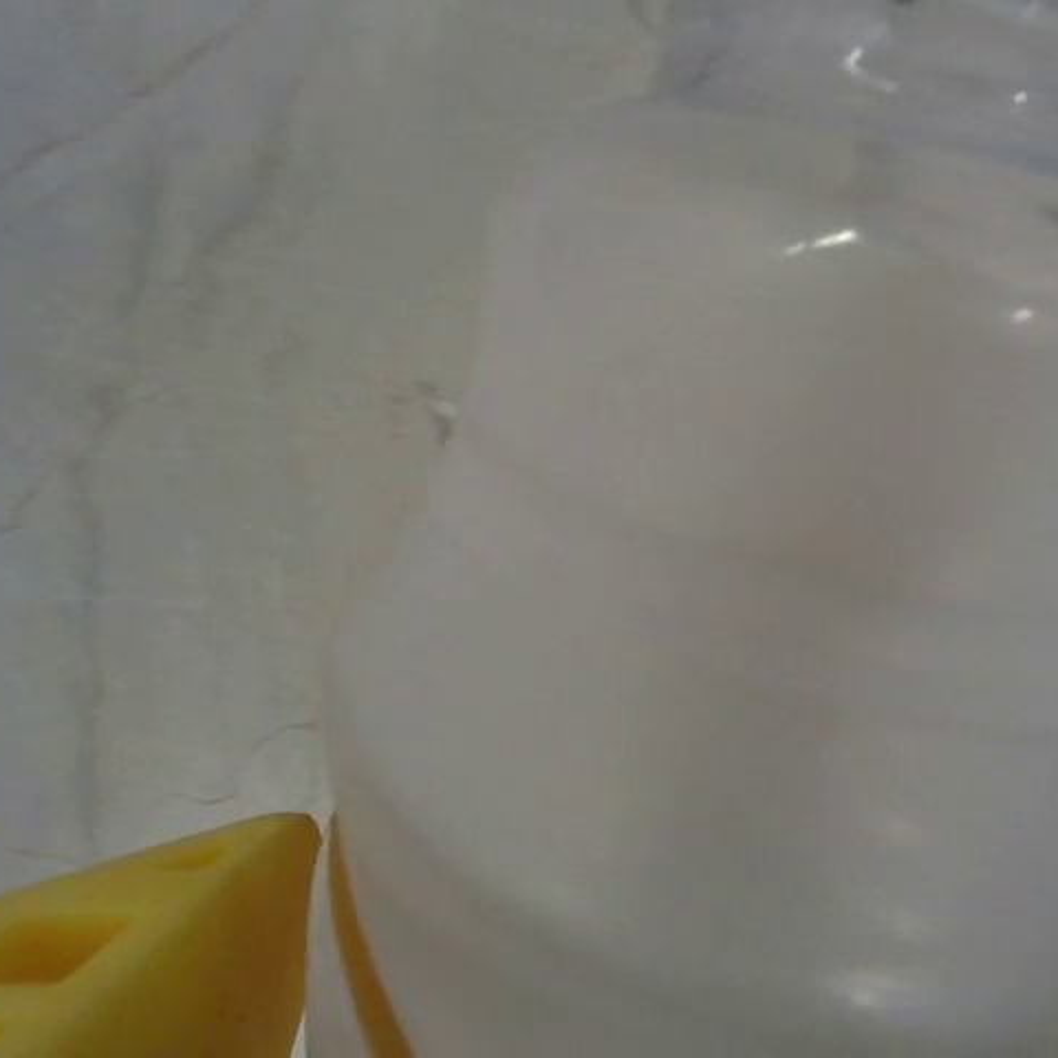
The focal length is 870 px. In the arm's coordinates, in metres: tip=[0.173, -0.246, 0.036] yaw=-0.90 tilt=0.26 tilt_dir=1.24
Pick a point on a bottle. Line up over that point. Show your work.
Bottle: at (759, 710)
Where the gripper would land: (684, 789)
Error right in the image: about 0.009 m
Error up in the image: about 0.010 m
Image right, in the arm's axes = (cos(yaw), sin(yaw)) = (cos(-0.90), sin(-0.90)) = (0.622, -0.783)
Image up, in the arm's axes = (-sin(yaw), cos(yaw)) = (0.783, 0.622)
Move = error right * image right + error up * image up = 0.009 * (0.622, -0.783) + 0.010 * (0.783, 0.622) = (0.013, -0.001) m
Goal = tip + move = (0.173, -0.246) + (0.013, -0.001) = (0.186, -0.247) m
Length of the move = sqrt(0.013^2 + (-0.001)^2) = 0.013 m
Lined up before the move (within 0.02 m)? 0.013 < 0.02, so yes
